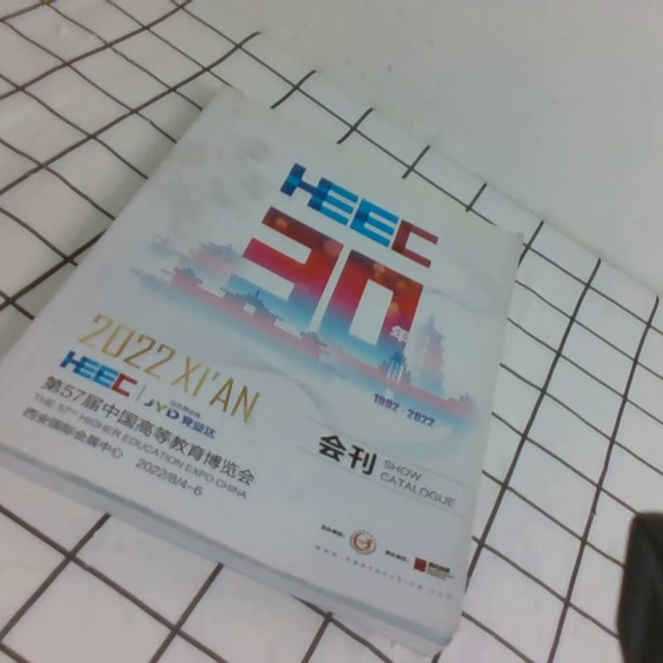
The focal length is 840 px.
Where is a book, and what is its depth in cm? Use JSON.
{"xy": [256, 379], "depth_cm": 39.1}
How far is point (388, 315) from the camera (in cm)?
45.6
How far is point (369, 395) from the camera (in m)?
0.413
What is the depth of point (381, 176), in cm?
53.7
